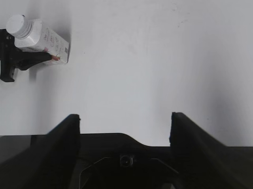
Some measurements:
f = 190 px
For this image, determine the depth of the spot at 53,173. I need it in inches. 3.2 inches
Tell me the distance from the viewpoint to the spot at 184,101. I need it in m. 0.338 meters
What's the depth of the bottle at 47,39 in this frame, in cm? 36.9 centimeters
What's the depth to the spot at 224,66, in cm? 33.0 centimeters
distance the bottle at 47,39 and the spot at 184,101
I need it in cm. 27.7 centimeters
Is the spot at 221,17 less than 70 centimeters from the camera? yes
